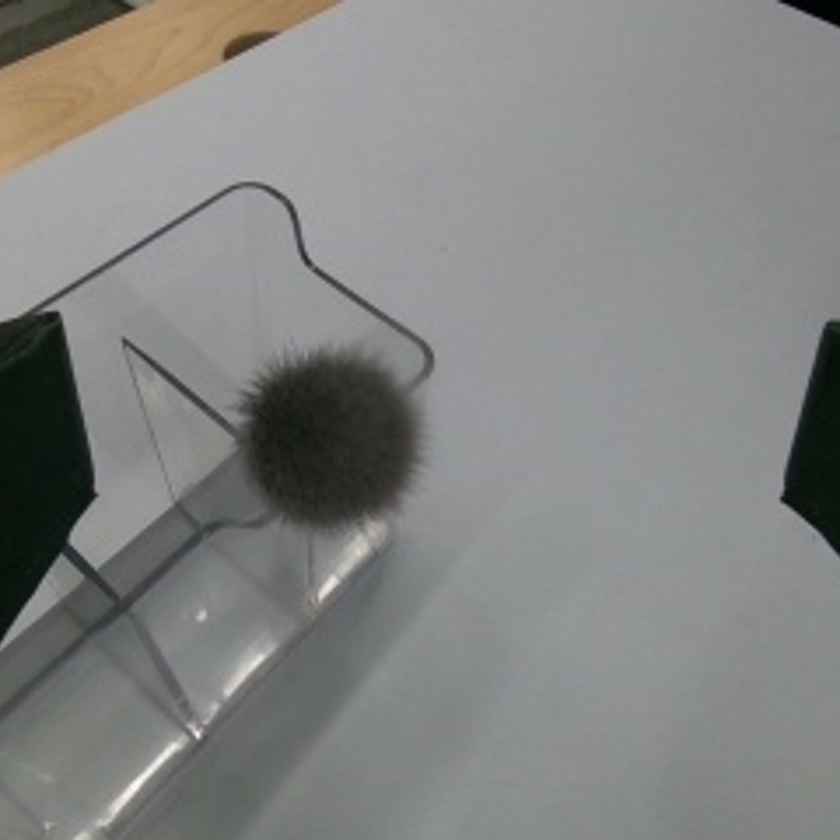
Measured side to side, is the little grey fuzzy ball larger than 1.6 in?
No.
Range to the little grey fuzzy ball, in inches?
Around 4.2 in.
